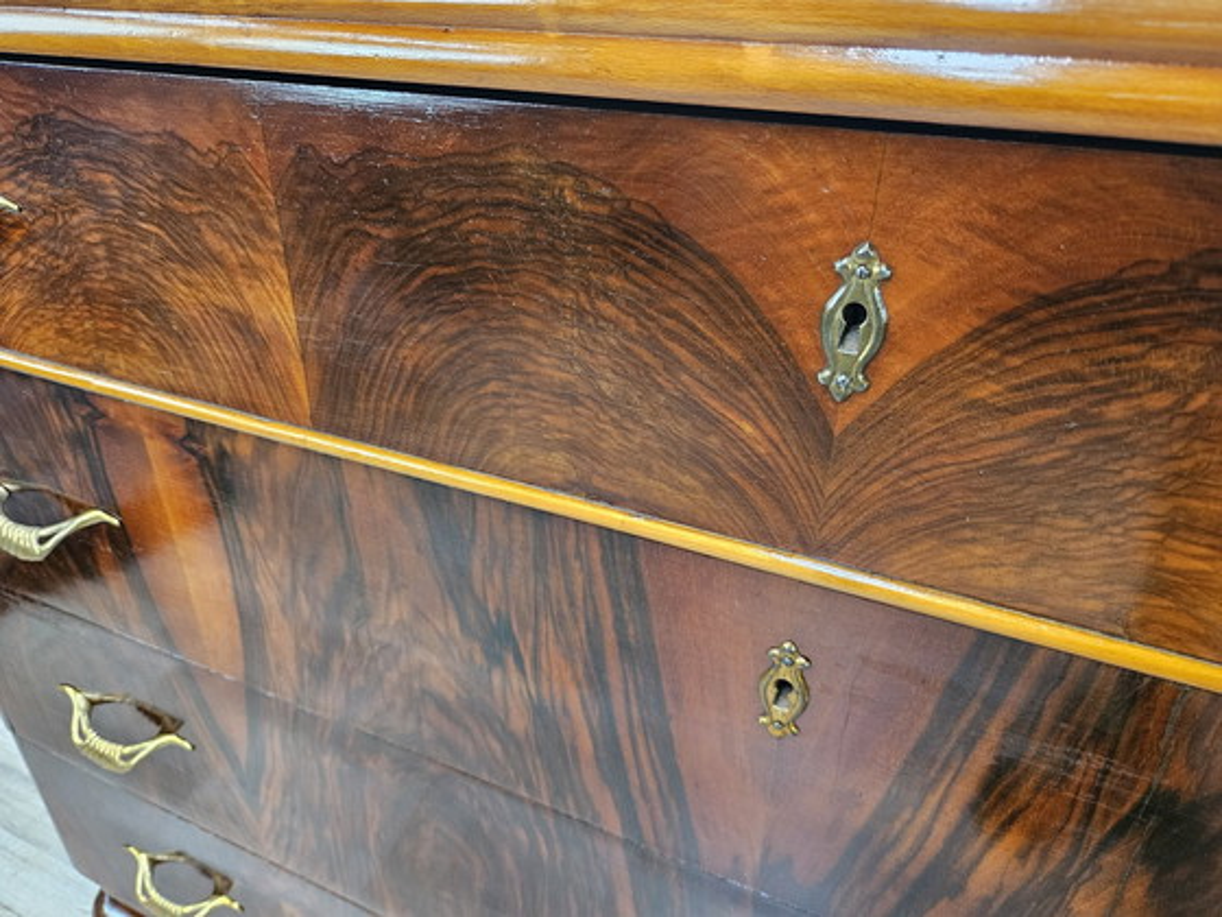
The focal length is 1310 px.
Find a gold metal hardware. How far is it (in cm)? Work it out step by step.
Position in the image: (854, 322)
Edge pixels: (839, 400), (867, 243)
Size in the image = sqrt((867 - 839)^2 + (400 - 243)^2) = 159 px
Actual size: about 5.7 cm
Depth = focal length * actual size / size in the image = 1310 * 5.7 / 159 = 47.0 cm
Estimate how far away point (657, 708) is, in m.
0.599
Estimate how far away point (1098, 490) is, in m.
0.456
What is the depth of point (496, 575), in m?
0.604
